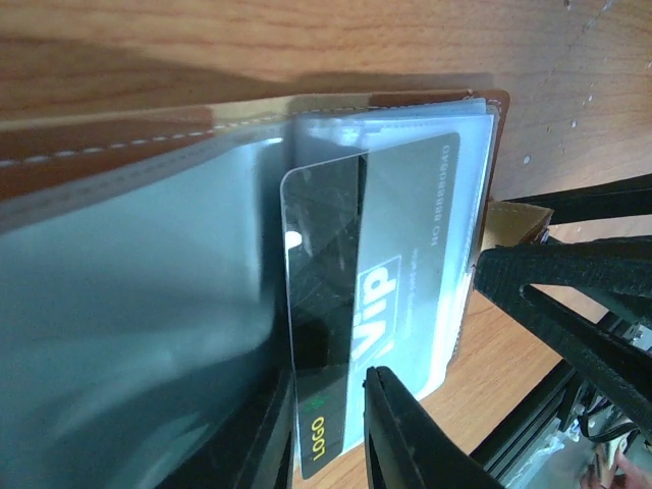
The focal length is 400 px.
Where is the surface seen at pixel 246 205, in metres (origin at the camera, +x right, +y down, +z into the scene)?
(-0.016, -0.008, 0.081)

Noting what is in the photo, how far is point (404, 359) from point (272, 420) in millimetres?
64

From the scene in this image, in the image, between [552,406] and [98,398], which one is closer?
[98,398]

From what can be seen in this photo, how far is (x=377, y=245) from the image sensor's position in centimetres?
9.5

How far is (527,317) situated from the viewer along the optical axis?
124 millimetres

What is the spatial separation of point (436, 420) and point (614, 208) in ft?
0.403

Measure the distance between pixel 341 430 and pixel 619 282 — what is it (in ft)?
0.274

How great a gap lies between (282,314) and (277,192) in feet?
0.100

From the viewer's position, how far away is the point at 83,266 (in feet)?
0.218

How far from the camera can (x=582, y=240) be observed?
246mm

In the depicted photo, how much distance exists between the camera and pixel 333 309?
9.3cm

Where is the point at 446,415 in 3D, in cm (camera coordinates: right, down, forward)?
(6.2, 8.5, 19.9)

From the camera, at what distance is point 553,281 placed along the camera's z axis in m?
0.114

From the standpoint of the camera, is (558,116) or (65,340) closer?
(65,340)

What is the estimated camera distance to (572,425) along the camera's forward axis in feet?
1.427

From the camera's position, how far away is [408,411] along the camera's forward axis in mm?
69

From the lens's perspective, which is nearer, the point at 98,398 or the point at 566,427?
the point at 98,398
